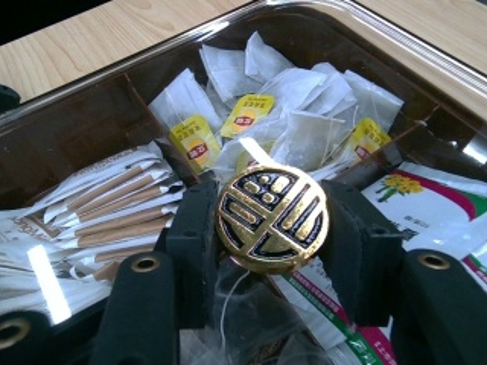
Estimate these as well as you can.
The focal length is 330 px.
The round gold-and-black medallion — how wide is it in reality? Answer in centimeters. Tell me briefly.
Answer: It's about 3.1 centimeters across.
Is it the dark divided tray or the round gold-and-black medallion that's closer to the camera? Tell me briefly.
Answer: The round gold-and-black medallion is closest.
